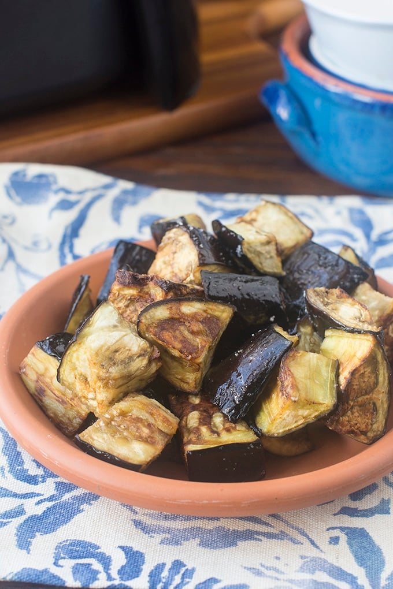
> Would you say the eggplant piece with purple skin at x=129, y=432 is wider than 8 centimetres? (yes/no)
No
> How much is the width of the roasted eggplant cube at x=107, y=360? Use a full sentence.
For the roasted eggplant cube at x=107, y=360, the width is 3.2 centimetres.
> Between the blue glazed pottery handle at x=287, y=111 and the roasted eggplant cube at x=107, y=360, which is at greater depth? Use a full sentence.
Between the blue glazed pottery handle at x=287, y=111 and the roasted eggplant cube at x=107, y=360, the more distant from the lens is the blue glazed pottery handle.
